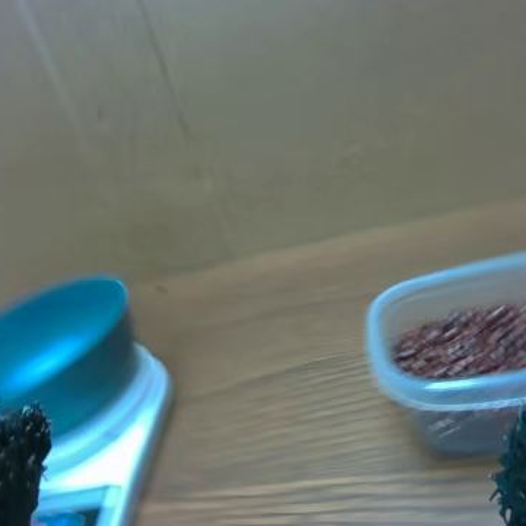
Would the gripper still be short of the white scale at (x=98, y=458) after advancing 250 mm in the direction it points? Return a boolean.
false
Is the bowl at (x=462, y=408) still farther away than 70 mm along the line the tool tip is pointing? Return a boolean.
true
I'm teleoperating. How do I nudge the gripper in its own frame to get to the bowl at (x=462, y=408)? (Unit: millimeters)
right by 92 mm, down by 98 mm, forward by 117 mm
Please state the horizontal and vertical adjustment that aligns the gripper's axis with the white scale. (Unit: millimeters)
left by 134 mm, down by 202 mm
